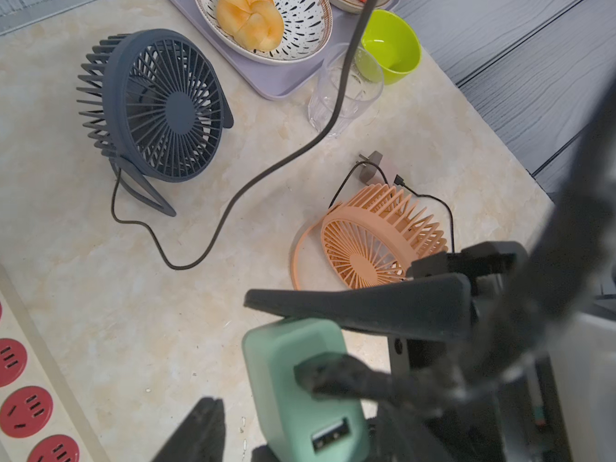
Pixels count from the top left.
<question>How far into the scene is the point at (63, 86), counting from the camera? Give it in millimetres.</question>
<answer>345</answer>
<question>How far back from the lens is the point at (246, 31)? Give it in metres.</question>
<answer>0.406</answer>
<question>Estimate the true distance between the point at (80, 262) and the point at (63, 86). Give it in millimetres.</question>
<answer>199</answer>
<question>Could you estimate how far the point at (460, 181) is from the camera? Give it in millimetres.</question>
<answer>534</answer>
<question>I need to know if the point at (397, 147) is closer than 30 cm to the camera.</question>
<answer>Nope</answer>
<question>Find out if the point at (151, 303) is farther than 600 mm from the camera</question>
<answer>Nope</answer>
